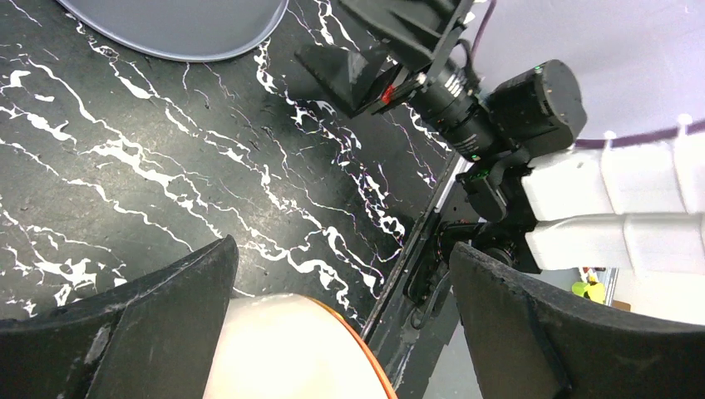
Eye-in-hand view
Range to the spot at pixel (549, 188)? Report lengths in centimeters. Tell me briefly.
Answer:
32.4 centimetres, roughly.
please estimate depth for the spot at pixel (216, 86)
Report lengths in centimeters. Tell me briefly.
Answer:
About 35.3 centimetres.
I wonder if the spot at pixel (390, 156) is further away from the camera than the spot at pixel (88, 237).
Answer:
Yes.
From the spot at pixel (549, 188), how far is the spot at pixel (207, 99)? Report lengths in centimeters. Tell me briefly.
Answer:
Around 33.2 centimetres.
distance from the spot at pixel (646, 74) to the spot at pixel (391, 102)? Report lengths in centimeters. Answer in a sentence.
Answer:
I'd say 40.7 centimetres.
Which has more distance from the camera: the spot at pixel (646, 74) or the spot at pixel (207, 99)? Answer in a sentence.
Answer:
The spot at pixel (646, 74) sits farther back.
